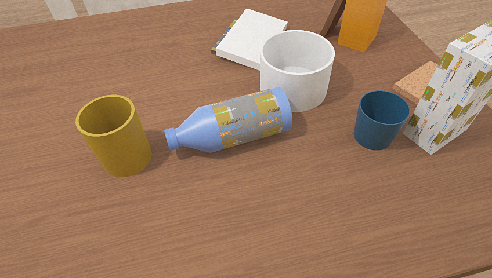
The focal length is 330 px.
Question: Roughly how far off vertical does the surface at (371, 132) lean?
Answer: roughly 5 degrees

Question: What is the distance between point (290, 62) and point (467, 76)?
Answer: roughly 28.0 cm

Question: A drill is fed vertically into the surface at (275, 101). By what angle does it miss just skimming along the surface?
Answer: roughly 70 degrees

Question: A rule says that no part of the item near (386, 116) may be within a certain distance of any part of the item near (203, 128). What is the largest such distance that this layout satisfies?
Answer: roughly 9.0 cm

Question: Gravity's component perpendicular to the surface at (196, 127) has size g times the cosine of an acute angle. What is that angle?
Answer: roughly 40 degrees

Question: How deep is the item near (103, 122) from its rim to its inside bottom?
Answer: roughly 8.2 cm

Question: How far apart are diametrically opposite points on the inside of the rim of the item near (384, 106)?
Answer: roughly 6.2 cm

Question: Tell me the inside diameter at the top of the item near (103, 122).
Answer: roughly 6.4 cm

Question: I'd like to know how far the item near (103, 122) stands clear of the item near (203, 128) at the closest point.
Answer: roughly 2.7 cm

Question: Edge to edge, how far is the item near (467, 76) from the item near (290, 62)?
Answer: roughly 12.9 cm

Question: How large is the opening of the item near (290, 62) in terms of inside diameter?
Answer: roughly 10.5 cm

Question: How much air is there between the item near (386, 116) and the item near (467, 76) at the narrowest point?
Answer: roughly 1.3 cm

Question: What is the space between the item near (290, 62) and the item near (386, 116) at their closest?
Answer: roughly 6.4 cm

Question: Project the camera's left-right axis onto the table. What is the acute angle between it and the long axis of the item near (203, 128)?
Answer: roughly 19 degrees

